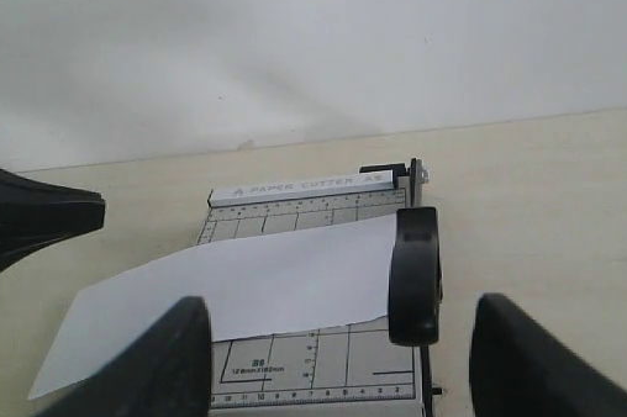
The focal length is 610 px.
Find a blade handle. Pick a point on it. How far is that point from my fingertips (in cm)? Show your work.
Where the fingertips would meet: pixel (341, 335), depth ≈ 12.0 cm
Blade handle: pixel (417, 274), depth ≈ 22.4 cm
Ahead = object depth − fingertip depth = 22.4 − 12.0 = 10.4 cm
Right of the fingertips ≈ 2.8 cm
Down from the fingertips ≈ 0.5 cm
Total distance = √(ahead² + right² + down²) = √(10.4² + 2.8² + 0.5²) = 10.8 cm
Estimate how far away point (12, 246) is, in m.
0.302
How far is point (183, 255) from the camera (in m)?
0.484
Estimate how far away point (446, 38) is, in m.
0.593
